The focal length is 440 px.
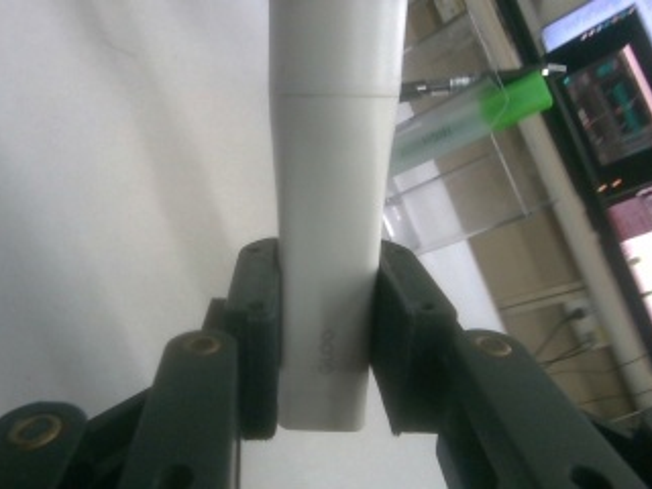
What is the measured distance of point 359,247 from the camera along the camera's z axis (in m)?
0.084

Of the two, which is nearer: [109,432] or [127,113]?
[109,432]

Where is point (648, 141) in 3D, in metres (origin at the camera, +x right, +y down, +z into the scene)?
(1.094, -0.352, 1.616)

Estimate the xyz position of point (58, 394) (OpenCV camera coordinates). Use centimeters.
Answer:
(-6.7, 3.7, 10.4)

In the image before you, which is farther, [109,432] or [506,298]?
[506,298]

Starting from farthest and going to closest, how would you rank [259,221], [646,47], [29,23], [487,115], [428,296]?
[646,47] → [487,115] → [259,221] → [29,23] → [428,296]

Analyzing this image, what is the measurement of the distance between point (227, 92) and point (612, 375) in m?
1.807

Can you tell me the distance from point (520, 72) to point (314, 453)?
0.271 metres

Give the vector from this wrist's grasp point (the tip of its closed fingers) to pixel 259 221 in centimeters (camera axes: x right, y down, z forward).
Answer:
(-2.8, -1.7, 8.6)

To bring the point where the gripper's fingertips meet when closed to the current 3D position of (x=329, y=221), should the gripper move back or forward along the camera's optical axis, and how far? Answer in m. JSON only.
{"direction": "back", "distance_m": 0.031}

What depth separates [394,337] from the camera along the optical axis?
80mm

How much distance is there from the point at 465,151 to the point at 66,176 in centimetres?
22.8

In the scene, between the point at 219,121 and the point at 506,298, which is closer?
the point at 219,121

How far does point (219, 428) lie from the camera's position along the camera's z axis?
51mm

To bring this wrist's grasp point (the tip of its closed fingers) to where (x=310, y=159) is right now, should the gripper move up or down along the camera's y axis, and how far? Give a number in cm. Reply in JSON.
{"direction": "up", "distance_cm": 2.1}

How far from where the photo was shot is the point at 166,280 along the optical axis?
0.470ft

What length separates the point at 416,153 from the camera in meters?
0.296

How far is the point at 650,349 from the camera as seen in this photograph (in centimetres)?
152.8

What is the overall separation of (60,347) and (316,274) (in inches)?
2.90

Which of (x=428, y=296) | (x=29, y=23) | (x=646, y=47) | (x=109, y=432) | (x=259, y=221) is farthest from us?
(x=646, y=47)

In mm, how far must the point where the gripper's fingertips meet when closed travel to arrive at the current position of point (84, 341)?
66

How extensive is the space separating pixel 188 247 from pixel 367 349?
9.0cm

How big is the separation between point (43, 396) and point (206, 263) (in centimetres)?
7.2

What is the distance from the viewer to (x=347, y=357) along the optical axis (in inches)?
3.57

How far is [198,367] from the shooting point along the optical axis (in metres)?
0.062

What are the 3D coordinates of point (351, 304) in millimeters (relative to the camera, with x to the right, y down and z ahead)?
(5, 12, 88)

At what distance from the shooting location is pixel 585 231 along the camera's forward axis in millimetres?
1444
